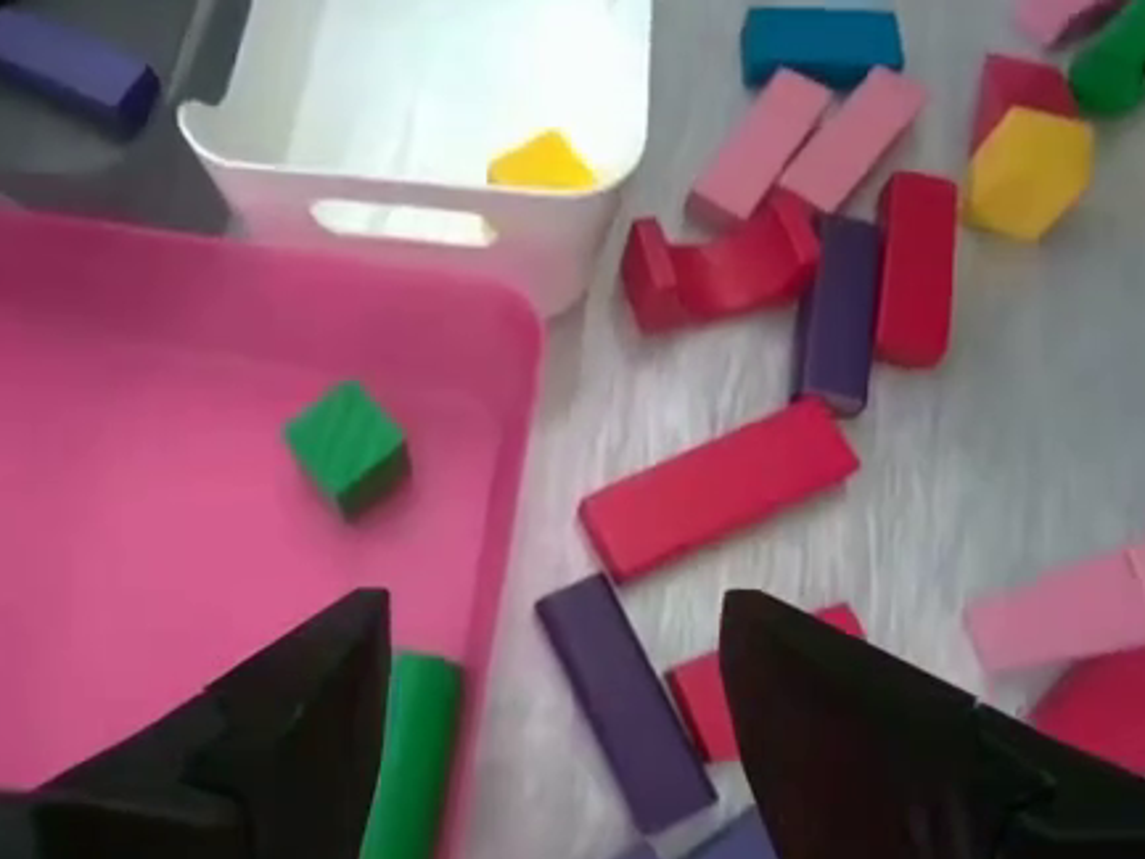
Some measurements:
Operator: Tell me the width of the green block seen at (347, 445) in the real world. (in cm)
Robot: 3.0 centimeters
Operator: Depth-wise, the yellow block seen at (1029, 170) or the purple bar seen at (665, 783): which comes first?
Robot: the purple bar
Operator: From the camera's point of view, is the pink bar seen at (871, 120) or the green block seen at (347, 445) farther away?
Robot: the pink bar
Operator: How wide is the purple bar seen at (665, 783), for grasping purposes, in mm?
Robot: 24 millimeters
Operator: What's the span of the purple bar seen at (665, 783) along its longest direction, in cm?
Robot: 7.4 centimeters
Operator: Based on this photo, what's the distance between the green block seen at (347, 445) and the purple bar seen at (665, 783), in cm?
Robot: 13.8 centimeters
